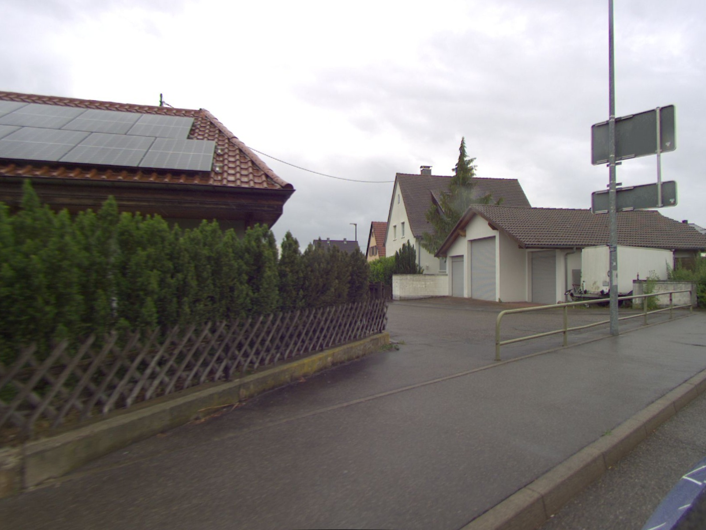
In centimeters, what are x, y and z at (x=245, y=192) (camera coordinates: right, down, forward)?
(-166, -107, 671)

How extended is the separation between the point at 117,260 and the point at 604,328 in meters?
10.9

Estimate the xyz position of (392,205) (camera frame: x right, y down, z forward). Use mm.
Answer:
(3616, -5294, 40257)

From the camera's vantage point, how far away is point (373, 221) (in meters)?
54.3

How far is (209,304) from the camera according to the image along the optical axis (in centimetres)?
467

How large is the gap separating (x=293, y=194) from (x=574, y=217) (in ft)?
66.7

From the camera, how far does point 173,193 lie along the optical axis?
21.1 ft

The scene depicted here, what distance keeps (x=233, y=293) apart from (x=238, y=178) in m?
2.56

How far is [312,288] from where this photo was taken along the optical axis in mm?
6184

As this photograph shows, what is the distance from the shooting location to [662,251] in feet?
58.8

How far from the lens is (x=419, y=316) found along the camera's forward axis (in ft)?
49.4

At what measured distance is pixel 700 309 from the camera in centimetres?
1520

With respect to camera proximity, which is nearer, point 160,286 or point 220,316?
point 160,286

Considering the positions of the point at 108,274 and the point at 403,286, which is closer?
the point at 108,274

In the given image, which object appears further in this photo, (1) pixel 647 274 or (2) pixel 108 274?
(1) pixel 647 274

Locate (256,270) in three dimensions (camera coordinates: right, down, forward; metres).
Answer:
(-1.20, 0.07, 5.41)

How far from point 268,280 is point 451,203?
27893 millimetres

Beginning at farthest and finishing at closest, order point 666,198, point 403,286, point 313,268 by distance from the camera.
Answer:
point 403,286 → point 666,198 → point 313,268

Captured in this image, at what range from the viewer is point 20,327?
3.06m

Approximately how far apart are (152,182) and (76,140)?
2.01 metres

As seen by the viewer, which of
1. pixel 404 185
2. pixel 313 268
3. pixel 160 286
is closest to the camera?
pixel 160 286

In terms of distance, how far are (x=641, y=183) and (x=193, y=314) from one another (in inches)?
369

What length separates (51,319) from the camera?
315cm
